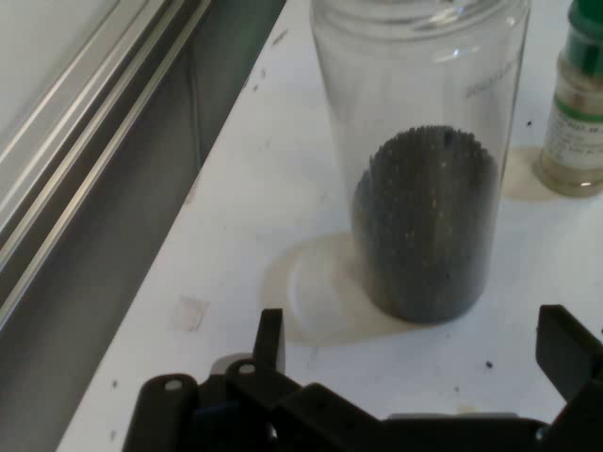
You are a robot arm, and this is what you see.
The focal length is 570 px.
the point at column 127, row 330 or the point at column 94, row 94 nearer to camera
Answer: The point at column 127, row 330.
Report the depth value at the point at column 421, row 178. [cm]
Answer: About 19.7 centimeters.
closer to camera: the point at column 448, row 348 or the point at column 203, row 123?
Answer: The point at column 448, row 348.
How far is the point at column 14, row 221 from me, looking through this camera (cm)?
Answer: About 40.4 centimeters.
What is the direct line distance between the point at column 412, row 166 and the point at column 127, row 330 (cm)?
Answer: About 20.0 centimeters.
From where this photo was taken, how far away is the point at column 412, row 166 (cm)?
Answer: About 19.2 centimeters.
